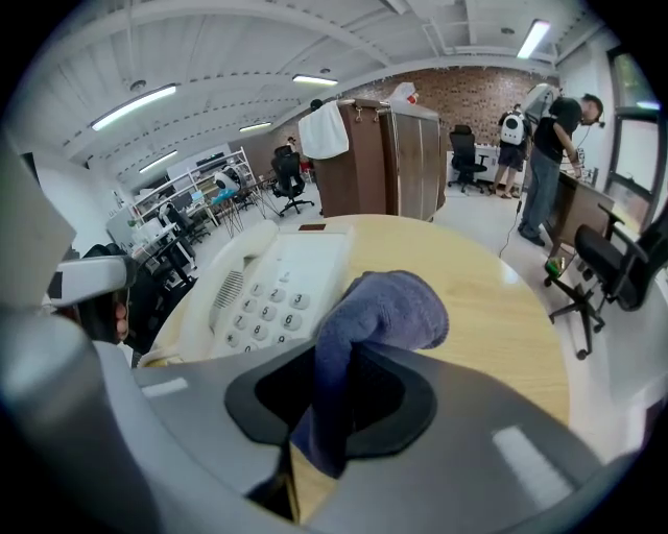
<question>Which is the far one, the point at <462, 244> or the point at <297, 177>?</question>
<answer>Depth comparison of the point at <462, 244> and the point at <297, 177>: the farther is the point at <297, 177>.</answer>
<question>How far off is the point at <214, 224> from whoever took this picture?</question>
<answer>In camera coordinates, the point at <214, 224> has a depth of 12 feet.</answer>
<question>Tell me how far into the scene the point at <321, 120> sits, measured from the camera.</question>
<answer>From the viewpoint of this photo, the point at <321, 120> is 2 feet away.</answer>
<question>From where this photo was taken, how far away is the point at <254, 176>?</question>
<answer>The range from the camera to the point at <254, 176> is 15 feet.</answer>
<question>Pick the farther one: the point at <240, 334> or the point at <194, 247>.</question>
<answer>Of the point at <240, 334> and the point at <194, 247>, the more distant from the viewpoint is the point at <194, 247>.</answer>
